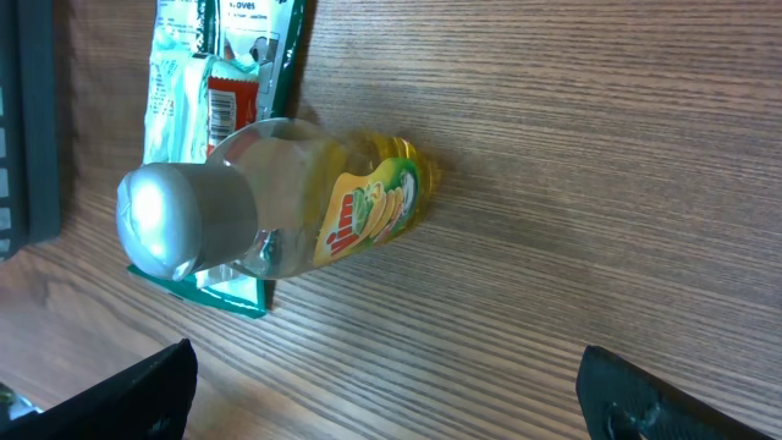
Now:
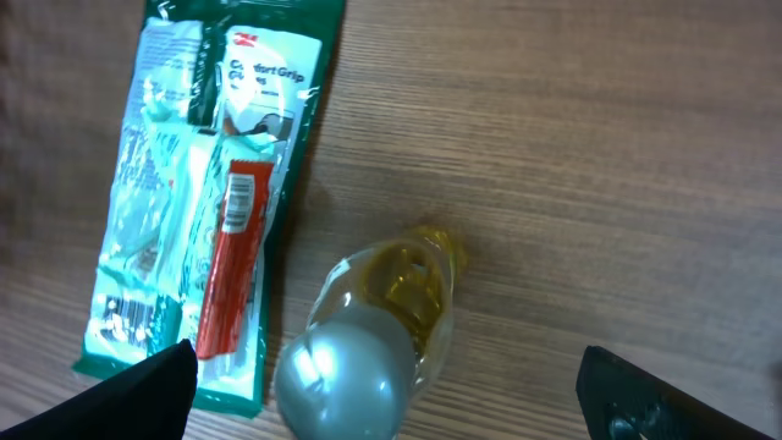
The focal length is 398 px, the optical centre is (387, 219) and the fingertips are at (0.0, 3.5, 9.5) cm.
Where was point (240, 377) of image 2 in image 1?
[244, 284]
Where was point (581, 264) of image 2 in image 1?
[560, 177]
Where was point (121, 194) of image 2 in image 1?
[151, 122]
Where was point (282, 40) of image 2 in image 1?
out of view
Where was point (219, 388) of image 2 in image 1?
[228, 291]
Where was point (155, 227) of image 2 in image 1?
[170, 147]
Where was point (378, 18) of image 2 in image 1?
out of view
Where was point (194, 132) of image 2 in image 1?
[190, 57]
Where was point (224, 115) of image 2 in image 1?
[224, 43]
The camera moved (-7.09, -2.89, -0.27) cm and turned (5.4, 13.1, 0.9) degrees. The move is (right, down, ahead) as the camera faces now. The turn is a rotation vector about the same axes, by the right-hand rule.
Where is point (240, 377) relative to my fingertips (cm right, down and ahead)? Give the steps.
Match in image 1: (244, 284)
Lens distortion: small
Corrected for the turn = (244, 284) rotated by (-5.4, -13.1, -0.9) degrees = (127, 337)
Shift in x = 127 - 240 = -113 px
Pixels from centre = 127 - 387 = -260 px
Depth = (focal length · move right - pixels from centre · move ahead) / shift = (398 · (-7.09) - (-260) · (-0.27)) / (-113) = (-2821.82 - 70.2) / (-113) = -2892.02 / (-113) = 25.6 cm
Right of the camera = (x - centre x) · depth / focal length = (240 - 387) · 25.6 / 398 = -9.5 cm
Down from the camera = (y - centre y) · depth / focal length = (377 - 219) · 25.6 / 398 = 10.2 cm
Offset = (right, down, depth) - fingertips = (-9.5, 10.2, 25.6) - (0.0, 3.5, 9.5) = (-9.5, 6.7, 16.1) cm
Between the fingers? no
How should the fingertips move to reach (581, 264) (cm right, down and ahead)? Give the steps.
Match in image 1: (560, 177)
Lens distortion: small
Corrected for the turn = (560, 177) rotated by (-5.4, -13.1, -0.9) degrees = (459, 215)
Shift in x = 459 - 581 = -122 px
Pixels from centre = 459 - 387 = 72 px
Depth = (focal length · move right - pixels from centre · move ahead) / shift = (398 · (-7.09) - 72 · (-0.27)) / (-122) = (-2821.82 - (-19.44)) / (-122) = -2802.38 / (-122) = 23.0 cm
Right of the camera = (x - centre x) · depth / focal length = (581 - 387) · 23.0 / 398 = 11.2 cm
Down from the camera = (y - centre y) · depth / focal length = (264 - 219) · 23.0 / 398 = 2.6 cm
Offset = (right, down, depth) - fingertips = (11.2, 2.6, 23.0) - (0.0, 3.5, 9.5) = (11.2, -0.9, 13.5) cm
Between the fingers? no
